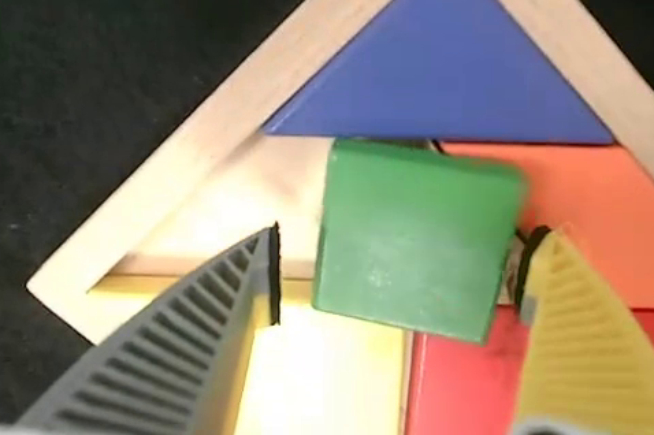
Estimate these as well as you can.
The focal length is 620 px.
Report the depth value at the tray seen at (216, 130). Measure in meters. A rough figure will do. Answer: Around 0.14 m.
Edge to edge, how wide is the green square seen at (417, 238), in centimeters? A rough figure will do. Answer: About 4 cm.
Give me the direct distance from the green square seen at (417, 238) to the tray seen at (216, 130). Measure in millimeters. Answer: About 51 mm, straight-line.
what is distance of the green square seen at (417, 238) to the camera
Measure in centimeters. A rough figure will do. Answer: Roughly 13 cm from the viewpoint.
